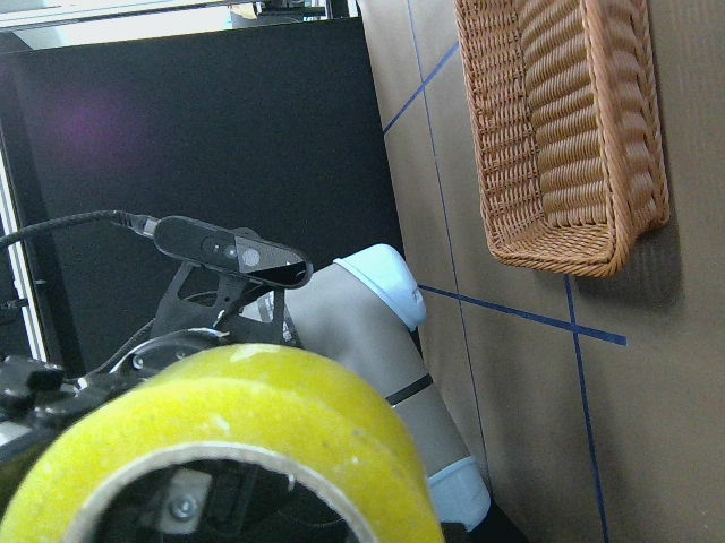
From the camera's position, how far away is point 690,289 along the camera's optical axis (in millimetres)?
408

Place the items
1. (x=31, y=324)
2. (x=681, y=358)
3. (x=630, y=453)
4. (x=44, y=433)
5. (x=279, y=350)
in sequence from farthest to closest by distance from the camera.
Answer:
(x=31, y=324)
(x=630, y=453)
(x=681, y=358)
(x=44, y=433)
(x=279, y=350)

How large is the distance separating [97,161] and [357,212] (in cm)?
65.7

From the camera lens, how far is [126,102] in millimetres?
1294

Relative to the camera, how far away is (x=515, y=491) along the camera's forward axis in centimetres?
88.4

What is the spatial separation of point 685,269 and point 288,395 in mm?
392

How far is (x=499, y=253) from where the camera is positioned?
58.9 cm

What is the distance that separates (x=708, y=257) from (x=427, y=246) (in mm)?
773

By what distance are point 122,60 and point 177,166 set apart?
0.938 ft

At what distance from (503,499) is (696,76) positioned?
808 mm

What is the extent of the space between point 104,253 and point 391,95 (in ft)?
2.623

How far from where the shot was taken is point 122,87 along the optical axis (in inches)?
50.79

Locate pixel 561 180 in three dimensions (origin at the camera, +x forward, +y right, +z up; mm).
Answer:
(540, 203, 92)

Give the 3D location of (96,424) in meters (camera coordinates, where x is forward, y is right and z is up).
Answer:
(0.122, -0.062, -0.036)

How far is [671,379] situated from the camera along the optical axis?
1.476 feet

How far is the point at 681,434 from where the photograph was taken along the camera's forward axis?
0.450 meters

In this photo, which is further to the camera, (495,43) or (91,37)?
(91,37)

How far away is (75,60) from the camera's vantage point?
4.161 feet

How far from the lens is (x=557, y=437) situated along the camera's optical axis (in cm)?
69.0

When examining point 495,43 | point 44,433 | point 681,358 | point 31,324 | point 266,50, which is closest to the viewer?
point 44,433

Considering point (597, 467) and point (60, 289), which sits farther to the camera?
point (60, 289)

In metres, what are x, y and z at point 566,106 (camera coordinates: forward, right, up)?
(0.510, 0.198, 0.159)

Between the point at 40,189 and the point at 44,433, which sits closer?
the point at 44,433
